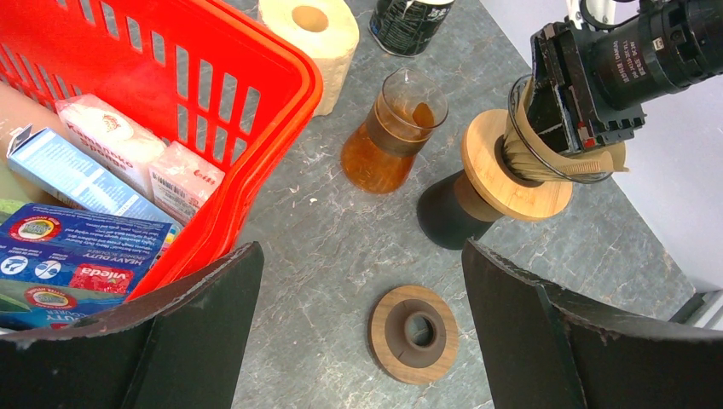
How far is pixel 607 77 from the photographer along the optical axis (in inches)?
10.10

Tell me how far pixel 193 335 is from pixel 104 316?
0.77 inches

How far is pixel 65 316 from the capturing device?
23.0 centimetres

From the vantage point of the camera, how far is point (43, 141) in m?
0.259

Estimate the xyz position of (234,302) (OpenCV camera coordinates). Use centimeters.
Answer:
(-4.2, 3.1, 11.6)

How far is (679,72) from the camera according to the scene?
229mm

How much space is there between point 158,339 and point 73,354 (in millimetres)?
22

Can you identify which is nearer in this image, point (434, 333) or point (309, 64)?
point (309, 64)

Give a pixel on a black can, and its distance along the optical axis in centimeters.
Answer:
[409,20], 51.4 centimeters

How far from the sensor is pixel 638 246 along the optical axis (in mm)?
567

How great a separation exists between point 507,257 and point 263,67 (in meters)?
0.397

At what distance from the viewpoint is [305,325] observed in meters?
0.366

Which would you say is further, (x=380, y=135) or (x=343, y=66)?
(x=343, y=66)

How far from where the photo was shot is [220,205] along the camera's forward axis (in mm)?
143

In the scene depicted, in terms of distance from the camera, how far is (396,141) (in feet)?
1.227

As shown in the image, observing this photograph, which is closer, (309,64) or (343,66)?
(309,64)

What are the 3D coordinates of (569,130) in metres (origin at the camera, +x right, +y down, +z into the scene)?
(0.154, -0.057, 0.278)

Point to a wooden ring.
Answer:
(416, 332)

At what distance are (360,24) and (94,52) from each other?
42.2 cm
